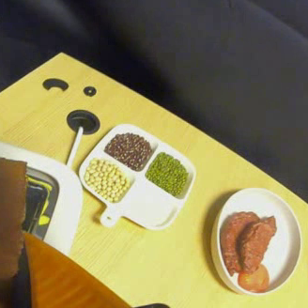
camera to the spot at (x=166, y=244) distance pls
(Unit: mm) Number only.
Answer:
414
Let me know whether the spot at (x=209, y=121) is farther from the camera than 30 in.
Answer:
No
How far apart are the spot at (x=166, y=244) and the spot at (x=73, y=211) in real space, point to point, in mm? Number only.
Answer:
240
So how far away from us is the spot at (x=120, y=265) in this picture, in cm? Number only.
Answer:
36.7
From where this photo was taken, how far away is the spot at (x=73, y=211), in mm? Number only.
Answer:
209
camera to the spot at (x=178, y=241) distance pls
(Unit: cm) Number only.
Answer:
42.5
